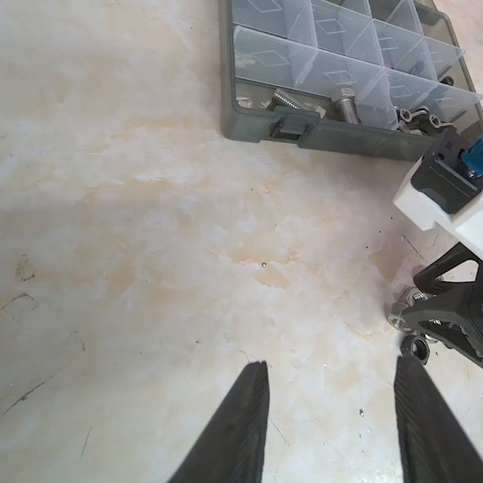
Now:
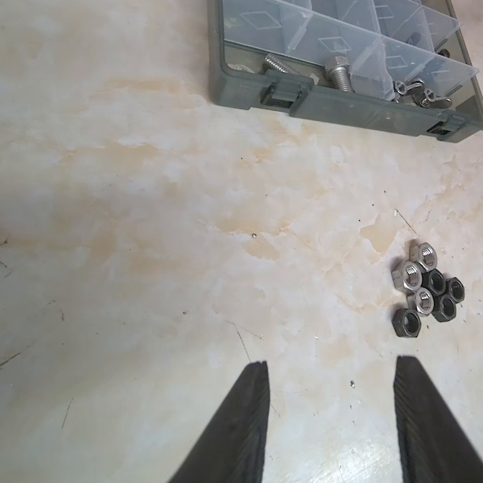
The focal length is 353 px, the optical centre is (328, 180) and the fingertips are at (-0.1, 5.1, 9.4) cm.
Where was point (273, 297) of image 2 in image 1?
[282, 325]
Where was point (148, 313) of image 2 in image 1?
[163, 342]
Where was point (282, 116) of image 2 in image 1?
[291, 147]
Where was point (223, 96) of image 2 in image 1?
[234, 131]
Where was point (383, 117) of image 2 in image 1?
[388, 145]
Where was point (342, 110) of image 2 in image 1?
[348, 140]
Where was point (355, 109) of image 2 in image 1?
[360, 139]
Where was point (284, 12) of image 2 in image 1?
[292, 49]
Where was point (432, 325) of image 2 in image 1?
[441, 351]
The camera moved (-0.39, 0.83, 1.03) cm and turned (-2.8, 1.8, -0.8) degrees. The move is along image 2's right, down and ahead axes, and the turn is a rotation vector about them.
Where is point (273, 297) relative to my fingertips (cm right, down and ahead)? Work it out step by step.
Same point in image 1: (282, 325)
Lens distortion: small
With the camera's turn undone = (282, 325) rotated by (2.8, -1.8, 0.8) degrees = (270, 305)
Disparity in y = 305 − 297 = 8 px, too small to triangulate
Depth ≈ 25.3 cm
Right of the camera ≈ -4.0 cm
Down from the camera ≈ 7.8 cm
From the fingertips = (right, down, depth) − fingertips = (-4.0, 7.8, 25.3) − (-0.1, 5.1, 9.4) = (-3.9, 2.7, 15.9) cm
If I closed now, would that point be between the fingertips? no
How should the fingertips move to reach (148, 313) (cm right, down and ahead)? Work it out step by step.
Same point in image 1: (163, 342)
Lens distortion: small
With the camera's turn undone = (163, 342) rotated by (2.8, -1.8, 0.8) degrees = (151, 321)
Disparity in y = 321 − 313 = 8 px, too small to triangulate
Depth ≈ 21.2 cm
Right of the camera ≈ -10.9 cm
Down from the camera ≈ 7.5 cm
From the fingertips = (right, down, depth) − fingertips = (-10.9, 7.5, 21.2) − (-0.1, 5.1, 9.4) = (-10.8, 2.4, 11.8) cm
If I closed now, would that point be between the fingertips? no
